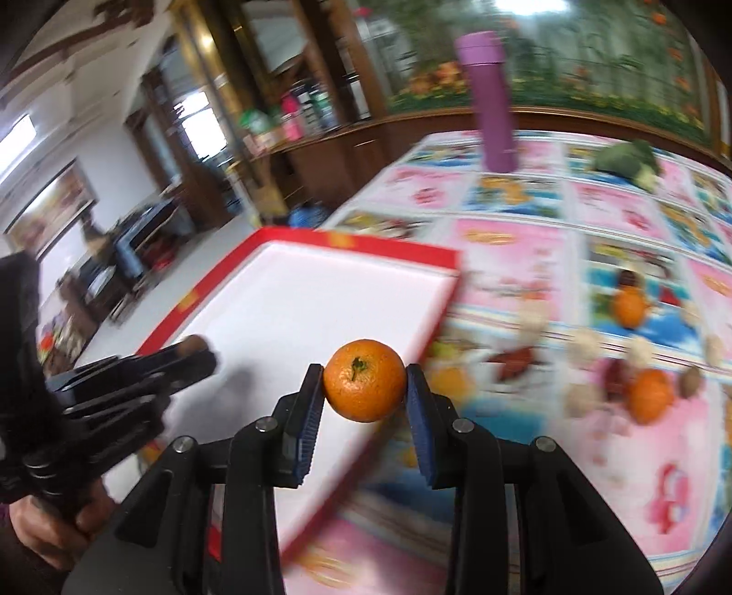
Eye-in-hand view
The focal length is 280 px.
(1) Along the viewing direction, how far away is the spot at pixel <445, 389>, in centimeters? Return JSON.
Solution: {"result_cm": 16.4}
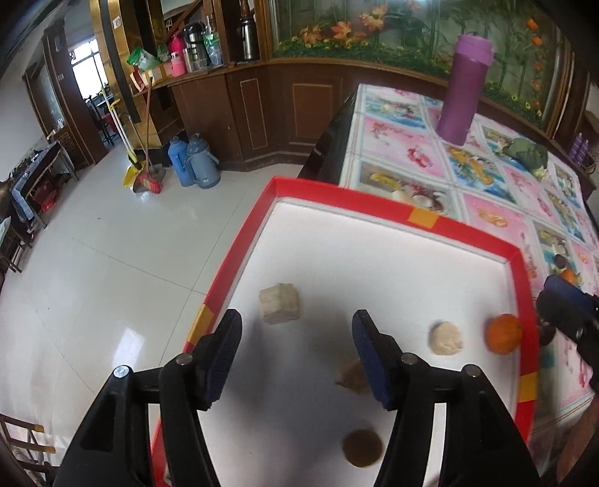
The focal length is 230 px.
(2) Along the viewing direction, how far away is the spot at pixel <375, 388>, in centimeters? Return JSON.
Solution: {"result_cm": 7.5}
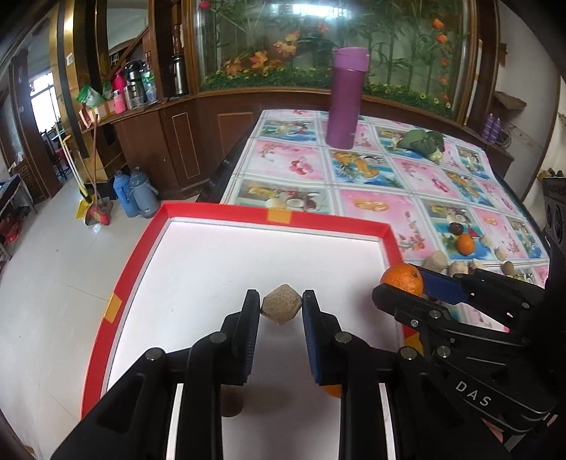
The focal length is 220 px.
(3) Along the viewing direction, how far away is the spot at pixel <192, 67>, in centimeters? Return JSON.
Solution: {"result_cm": 92.4}
